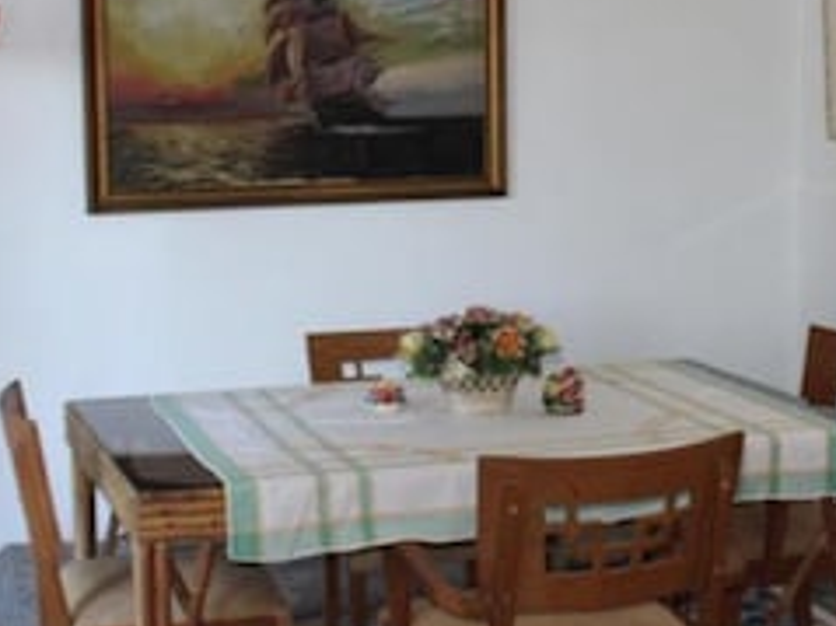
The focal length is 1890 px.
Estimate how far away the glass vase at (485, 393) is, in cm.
400.4
